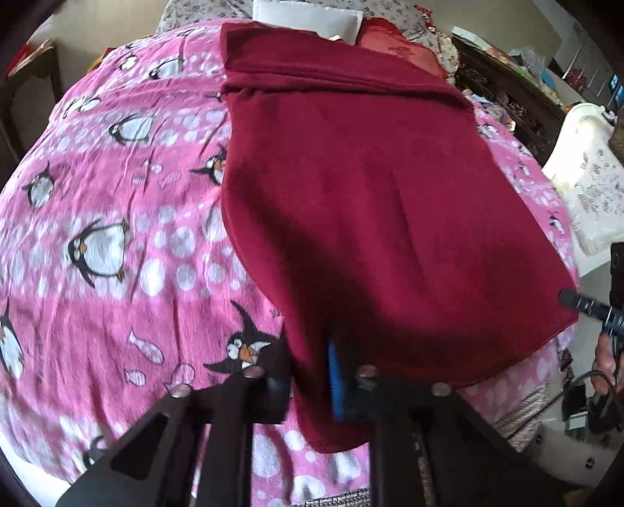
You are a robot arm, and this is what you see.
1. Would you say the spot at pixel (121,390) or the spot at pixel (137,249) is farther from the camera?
the spot at pixel (137,249)
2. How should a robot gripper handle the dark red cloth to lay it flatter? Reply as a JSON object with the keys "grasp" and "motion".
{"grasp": "pinch a loose edge or corner of the fabric gently, without catching the bedding underneath", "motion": "lift slightly, pull outward slowly to smooth the wrinkles, then lower and release"}
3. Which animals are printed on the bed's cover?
Penguins and fish
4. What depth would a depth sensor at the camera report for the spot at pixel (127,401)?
93 millimetres
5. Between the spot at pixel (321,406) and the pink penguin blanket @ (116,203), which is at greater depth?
the pink penguin blanket @ (116,203)
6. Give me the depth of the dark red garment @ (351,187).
167 millimetres
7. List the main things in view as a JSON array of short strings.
["bed", "pink patterned bed cover", "dark red cloth", "black gripper jaws", "white pillow-like item", "red fabric at the head of the bed", "dark carved wooden furniture", "hand holding a black device", "black cable"]
